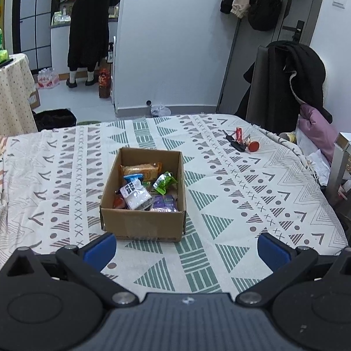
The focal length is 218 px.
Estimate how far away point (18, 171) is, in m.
0.506
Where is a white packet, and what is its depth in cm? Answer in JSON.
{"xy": [135, 194], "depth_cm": 42.8}
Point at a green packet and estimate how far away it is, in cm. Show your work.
Pixel: (165, 182)
Edge pixels: (154, 191), (173, 175)
Apparent size = √((173 - 154)² + (191 - 175)²) = 25 px
True size ≈ 5.6 cm
Distance from the camera = focal length × true size / apparent size = 218 × 5.6 / 25 = 48.8 cm
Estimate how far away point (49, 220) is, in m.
0.415
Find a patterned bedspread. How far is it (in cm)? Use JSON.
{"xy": [247, 198], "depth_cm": 56.4}
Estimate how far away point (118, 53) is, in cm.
135.0
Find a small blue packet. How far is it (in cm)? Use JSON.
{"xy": [133, 177], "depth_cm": 48.2}
